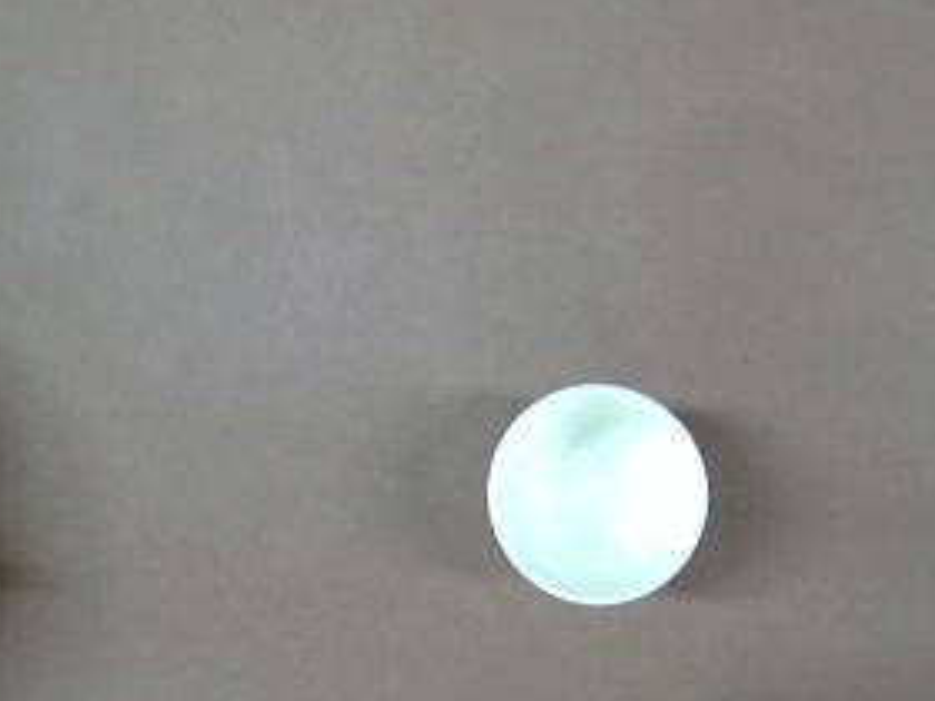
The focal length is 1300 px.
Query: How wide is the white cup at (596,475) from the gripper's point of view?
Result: about 7.7 cm
